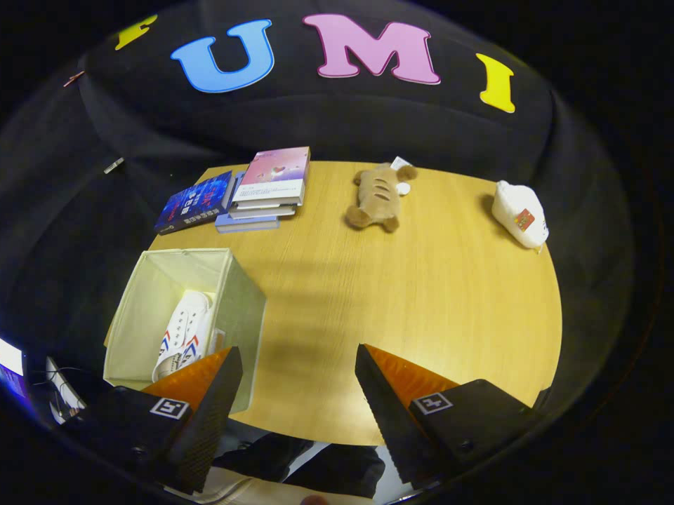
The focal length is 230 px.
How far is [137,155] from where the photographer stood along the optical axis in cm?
69.2

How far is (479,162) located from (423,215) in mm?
418

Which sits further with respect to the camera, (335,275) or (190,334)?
(335,275)

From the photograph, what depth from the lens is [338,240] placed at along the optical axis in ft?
1.70

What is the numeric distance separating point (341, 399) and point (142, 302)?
0.40m

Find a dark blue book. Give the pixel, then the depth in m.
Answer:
(195,201), 0.556 m

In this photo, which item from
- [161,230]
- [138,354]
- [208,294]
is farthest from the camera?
[161,230]

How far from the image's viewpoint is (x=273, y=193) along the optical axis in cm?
48.8

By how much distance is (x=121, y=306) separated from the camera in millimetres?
235

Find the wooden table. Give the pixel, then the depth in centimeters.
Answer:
[406,294], 42.7 centimeters

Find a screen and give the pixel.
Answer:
[2,362]

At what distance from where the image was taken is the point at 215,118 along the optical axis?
639mm

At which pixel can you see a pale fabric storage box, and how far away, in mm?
(146, 301), 301 mm

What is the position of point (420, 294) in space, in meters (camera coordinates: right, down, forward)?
(0.165, 0.092, 0.424)

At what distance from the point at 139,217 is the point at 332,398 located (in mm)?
1206

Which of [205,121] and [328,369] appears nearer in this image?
[328,369]

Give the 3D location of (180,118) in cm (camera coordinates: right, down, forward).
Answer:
(-60.2, -65.5, 61.9)

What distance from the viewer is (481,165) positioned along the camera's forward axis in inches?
26.12

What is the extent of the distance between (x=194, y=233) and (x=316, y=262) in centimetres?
37.2

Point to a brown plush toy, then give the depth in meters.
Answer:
(378,196), 0.513 meters

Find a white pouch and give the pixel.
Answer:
(520,212)

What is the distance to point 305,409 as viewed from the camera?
29.9 cm

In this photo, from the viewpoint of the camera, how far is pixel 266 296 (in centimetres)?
43.6
